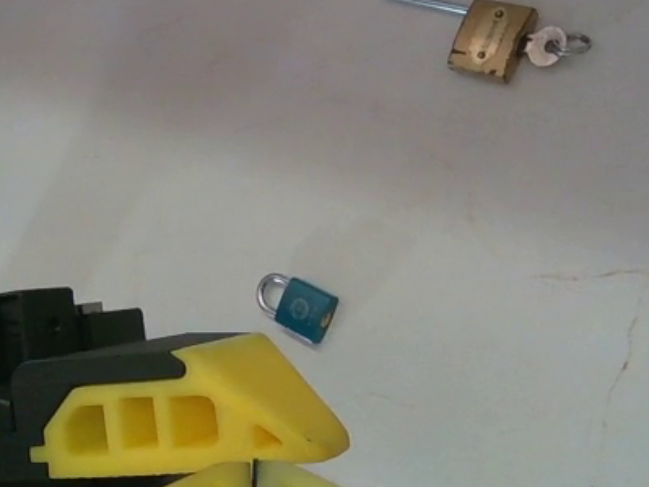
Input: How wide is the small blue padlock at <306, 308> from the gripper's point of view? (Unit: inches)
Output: 0.9 in
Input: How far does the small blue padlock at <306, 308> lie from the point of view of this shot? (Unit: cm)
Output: 30.3 cm
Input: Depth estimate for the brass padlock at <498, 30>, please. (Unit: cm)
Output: 25.6 cm
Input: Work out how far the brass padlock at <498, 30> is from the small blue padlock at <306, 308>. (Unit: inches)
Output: 5.7 in
